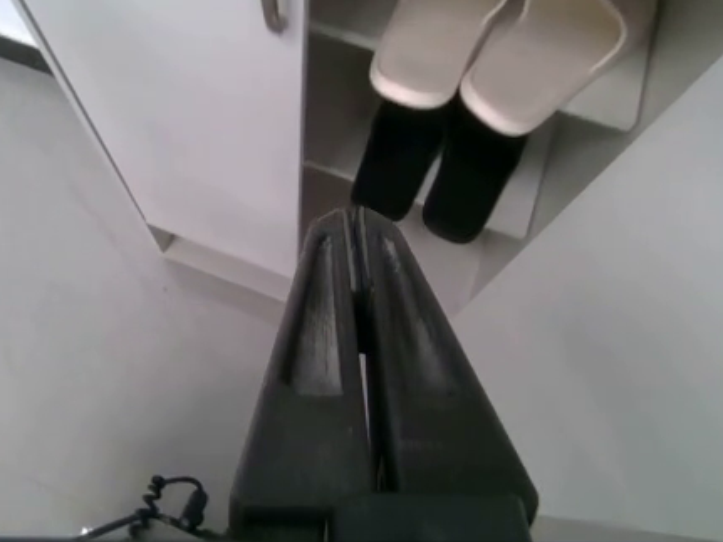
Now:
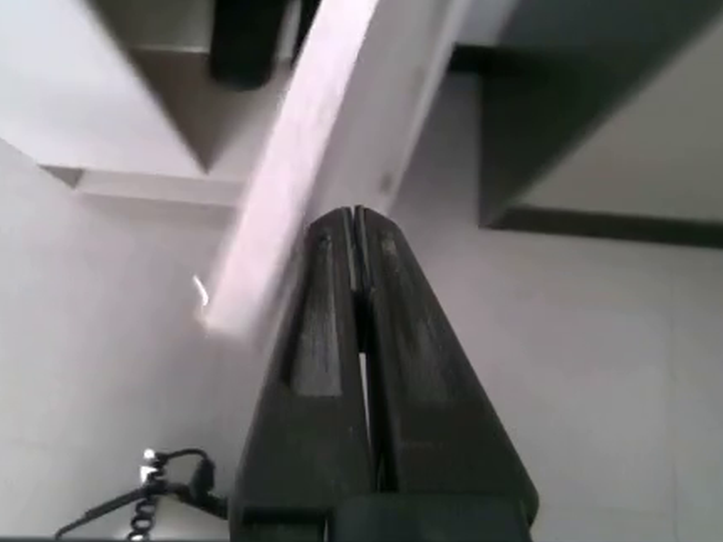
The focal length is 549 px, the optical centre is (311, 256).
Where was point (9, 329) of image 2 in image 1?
[61, 367]
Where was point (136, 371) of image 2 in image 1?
[169, 439]
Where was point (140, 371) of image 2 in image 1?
[172, 439]
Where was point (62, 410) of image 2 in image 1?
[88, 459]
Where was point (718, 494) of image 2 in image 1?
out of view
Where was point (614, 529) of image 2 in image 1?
out of view
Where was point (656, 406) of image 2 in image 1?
out of view
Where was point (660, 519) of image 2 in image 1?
out of view
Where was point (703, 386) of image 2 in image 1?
out of view
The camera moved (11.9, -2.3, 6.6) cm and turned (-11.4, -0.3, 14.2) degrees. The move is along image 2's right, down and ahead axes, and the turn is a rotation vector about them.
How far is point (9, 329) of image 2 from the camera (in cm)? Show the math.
In image 1: (61, 367)
Lens distortion: small
Without the rotation = (61, 367) rotated by (11.4, 0.3, -14.2) degrees = (92, 313)
Shift in x = 92 - 9 = 83 px
Pixels from centre = 92 - 311 = -219 px
Depth = (focal length × move right - pixels from centre × move ahead) / shift = (549 × 11.9 - (-219) × 6.6) / 83 = (6533.1 - (-1445.4)) / 83 = 7978.5 / 83 = 96.1 cm
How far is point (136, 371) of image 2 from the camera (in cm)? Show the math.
In image 1: (169, 439)
Lens distortion: small
Without the rotation = (169, 439) rotated by (11.4, 0.3, -14.2) degrees = (213, 352)
Shift in x = 213 - 136 = 77 px
Pixels from centre = 213 - 311 = -98 px
Depth = (focal length × move right - pixels from centre × move ahead) / shift = (549 × 11.9 - (-98) × 6.6) / 77 = (6533.1 - (-646.8)) / 77 = 7179.9 / 77 = 93.2 cm
